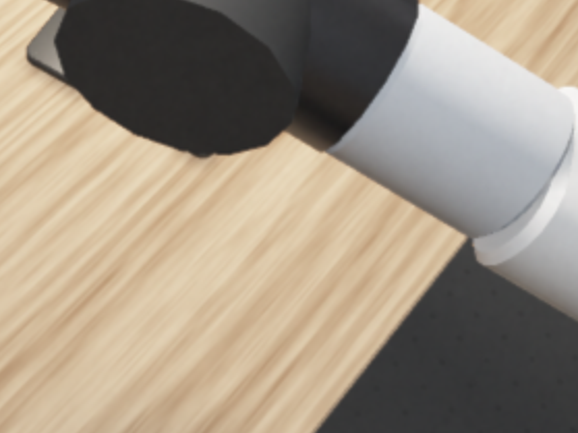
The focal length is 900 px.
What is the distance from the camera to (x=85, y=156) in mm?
558

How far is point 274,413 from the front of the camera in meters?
0.52

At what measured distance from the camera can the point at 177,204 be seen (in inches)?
22.05

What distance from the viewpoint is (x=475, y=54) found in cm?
34.1
